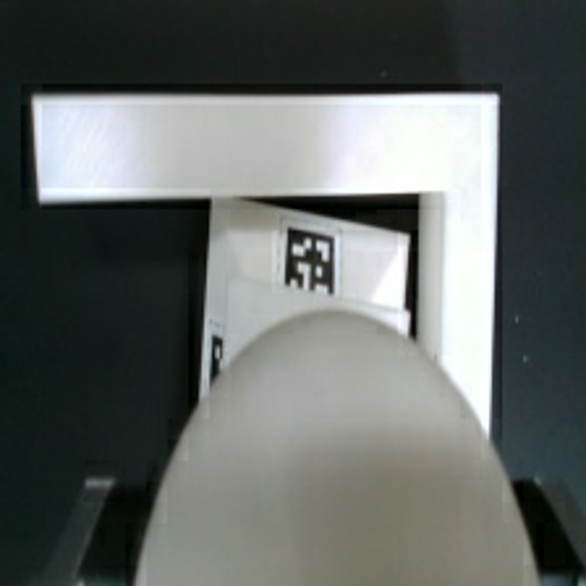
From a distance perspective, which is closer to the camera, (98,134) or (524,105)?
(98,134)

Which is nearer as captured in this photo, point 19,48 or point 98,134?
point 98,134

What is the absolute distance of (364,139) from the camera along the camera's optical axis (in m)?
0.155

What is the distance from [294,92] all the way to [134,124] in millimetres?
68

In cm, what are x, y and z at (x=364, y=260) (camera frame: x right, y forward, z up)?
(2.9, 17.6, 0.7)

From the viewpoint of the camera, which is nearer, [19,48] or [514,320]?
[19,48]

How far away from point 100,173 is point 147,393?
0.065m

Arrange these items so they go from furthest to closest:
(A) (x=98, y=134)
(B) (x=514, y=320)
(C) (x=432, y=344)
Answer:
1. (B) (x=514, y=320)
2. (C) (x=432, y=344)
3. (A) (x=98, y=134)

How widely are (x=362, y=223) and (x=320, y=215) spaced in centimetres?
2.0

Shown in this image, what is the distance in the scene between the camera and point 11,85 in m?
0.176

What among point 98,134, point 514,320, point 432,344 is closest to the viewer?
point 98,134

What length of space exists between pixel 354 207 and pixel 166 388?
0.098 meters

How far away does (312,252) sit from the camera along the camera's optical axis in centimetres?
17.3

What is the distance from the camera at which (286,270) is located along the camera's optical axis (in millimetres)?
171

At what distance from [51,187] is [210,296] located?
62 millimetres

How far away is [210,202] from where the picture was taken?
18.1cm

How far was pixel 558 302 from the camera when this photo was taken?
0.196 metres

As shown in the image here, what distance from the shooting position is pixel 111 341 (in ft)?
0.616

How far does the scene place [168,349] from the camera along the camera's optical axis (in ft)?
0.621

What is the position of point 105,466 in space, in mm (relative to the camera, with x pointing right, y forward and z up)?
(-89, 193, -47)

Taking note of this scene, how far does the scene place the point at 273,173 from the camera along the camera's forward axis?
15.4cm

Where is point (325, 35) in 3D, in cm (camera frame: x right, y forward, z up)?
(1.2, 18.0, 6.2)

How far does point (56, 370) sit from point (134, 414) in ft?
0.119
